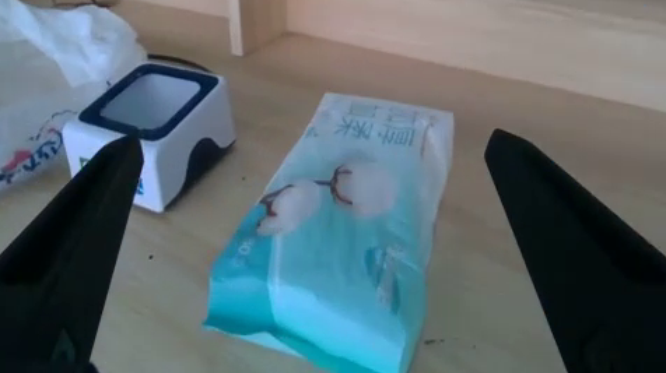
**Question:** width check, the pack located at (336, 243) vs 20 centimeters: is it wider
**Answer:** No

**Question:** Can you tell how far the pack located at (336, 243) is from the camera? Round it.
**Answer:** 10 inches

